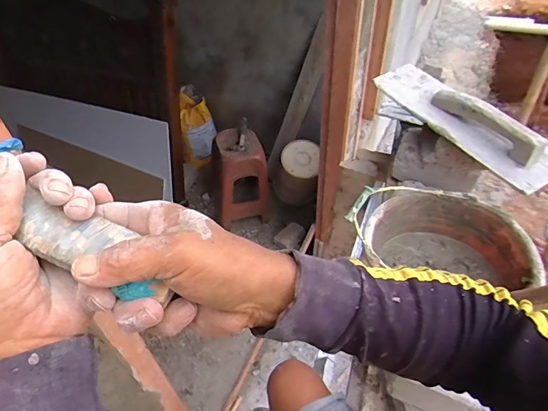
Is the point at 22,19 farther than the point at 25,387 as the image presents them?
Yes

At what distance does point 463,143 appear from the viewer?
0.857 metres

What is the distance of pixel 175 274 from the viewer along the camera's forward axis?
23.2 centimetres

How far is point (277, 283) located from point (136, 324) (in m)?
0.092

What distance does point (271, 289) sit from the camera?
263 mm

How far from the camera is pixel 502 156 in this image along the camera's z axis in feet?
2.736

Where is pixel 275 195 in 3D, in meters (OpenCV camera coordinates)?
(0.007, -0.059, 2.485)

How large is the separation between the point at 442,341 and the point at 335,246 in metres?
1.344

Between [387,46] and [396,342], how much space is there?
1890 mm

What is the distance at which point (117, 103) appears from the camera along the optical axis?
2475mm

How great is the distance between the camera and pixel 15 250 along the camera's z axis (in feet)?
0.781

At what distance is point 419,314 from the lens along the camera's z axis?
1.021ft

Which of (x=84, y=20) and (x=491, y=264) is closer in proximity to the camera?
(x=491, y=264)

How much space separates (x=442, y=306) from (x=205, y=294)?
0.194 m

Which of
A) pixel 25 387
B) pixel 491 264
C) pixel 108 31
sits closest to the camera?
pixel 25 387

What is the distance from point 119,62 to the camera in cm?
223.5

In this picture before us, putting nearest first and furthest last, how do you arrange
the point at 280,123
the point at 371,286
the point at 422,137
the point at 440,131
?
the point at 371,286, the point at 440,131, the point at 422,137, the point at 280,123

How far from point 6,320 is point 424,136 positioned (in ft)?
3.087

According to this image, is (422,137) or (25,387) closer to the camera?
(25,387)

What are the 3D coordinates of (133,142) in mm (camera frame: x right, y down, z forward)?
(-915, -407, 2553)

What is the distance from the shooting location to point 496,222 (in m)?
0.754

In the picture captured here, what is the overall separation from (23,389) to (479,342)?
31.7 centimetres

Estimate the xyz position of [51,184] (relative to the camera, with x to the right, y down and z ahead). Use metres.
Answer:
(-0.146, -0.014, 0.254)
